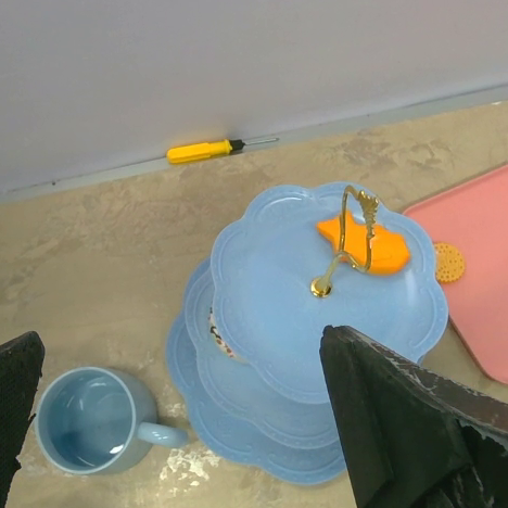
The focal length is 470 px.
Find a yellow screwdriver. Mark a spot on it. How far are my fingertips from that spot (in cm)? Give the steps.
Where the fingertips would meet: pixel (188, 337), depth ~ 14.8 cm
Yellow screwdriver: pixel (201, 151), depth ~ 60.3 cm
Ahead = object depth - fingertip depth = 60.3 - 14.8 = 45.5 cm
Right of the fingertips ~ -0.8 cm
Down from the fingertips ~ -16.3 cm
Total distance = sqrt(ahead**2 + right**2 + down**2) = sqrt(45.5**2 + (-0.8)**2 + (-16.3)**2) = 48.3 cm
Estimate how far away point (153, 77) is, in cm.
49.6
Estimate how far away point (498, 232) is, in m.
0.54
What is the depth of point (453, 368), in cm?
49.0
